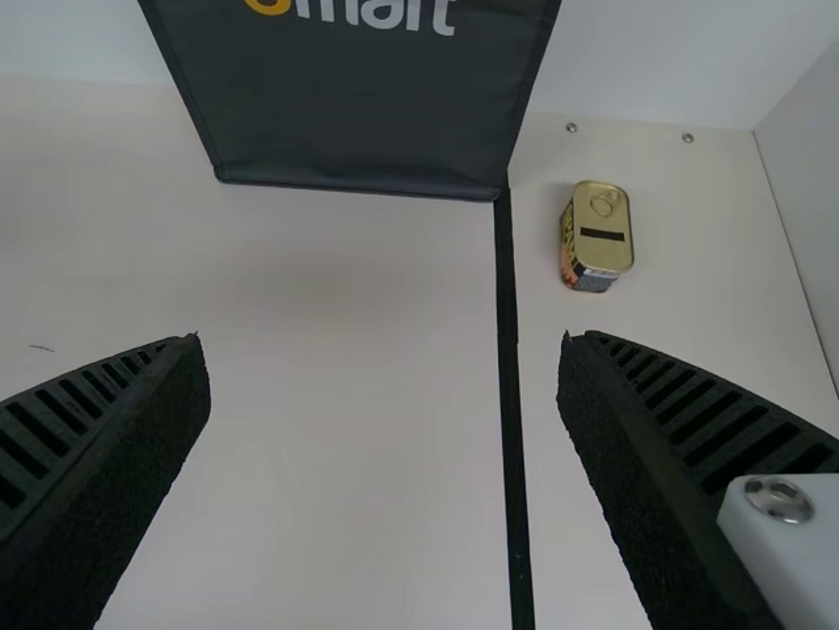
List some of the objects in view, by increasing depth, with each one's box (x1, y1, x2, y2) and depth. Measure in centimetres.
- black fabric bag: [140, 0, 560, 201], 42.9 cm
- gold tin can: [560, 181, 634, 293], 47.5 cm

